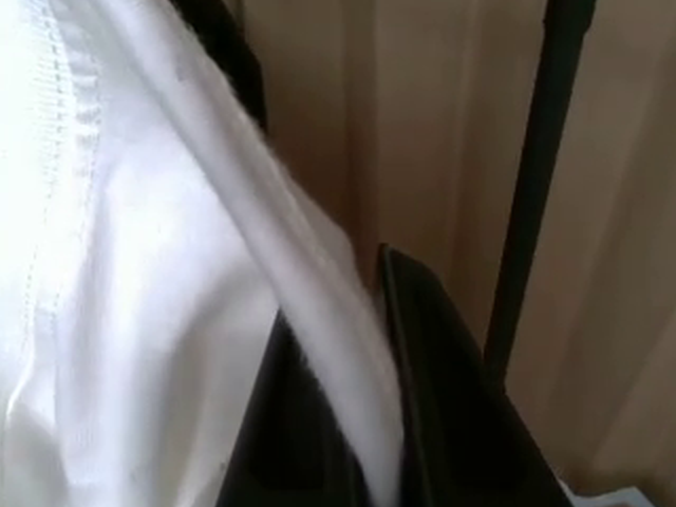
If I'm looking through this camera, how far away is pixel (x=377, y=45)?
900 millimetres
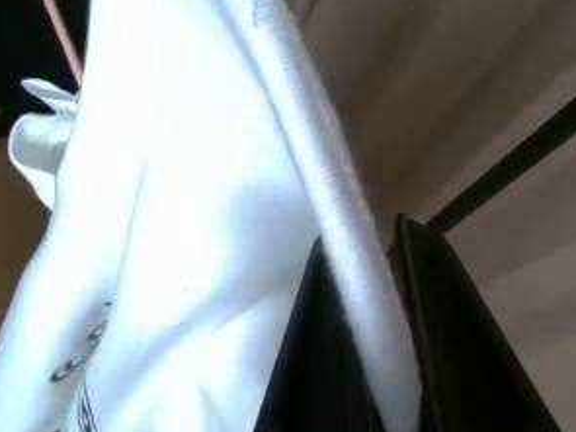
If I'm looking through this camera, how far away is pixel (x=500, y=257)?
1237 millimetres
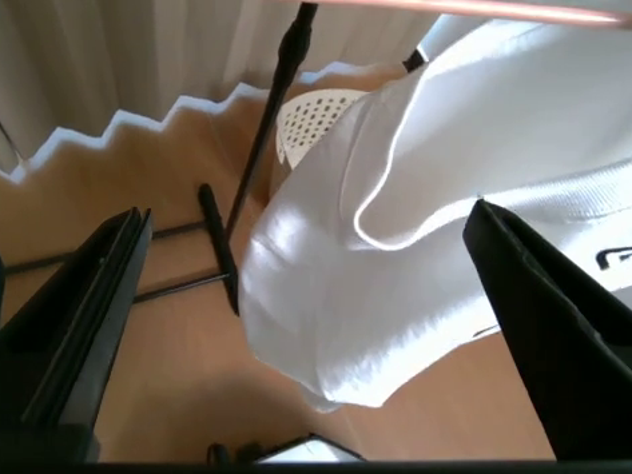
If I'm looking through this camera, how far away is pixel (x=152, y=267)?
1220 millimetres
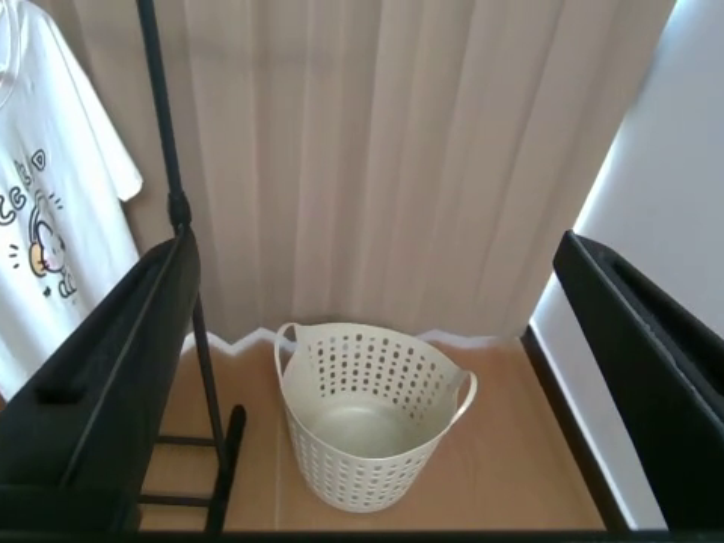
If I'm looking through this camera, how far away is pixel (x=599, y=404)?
1421 millimetres
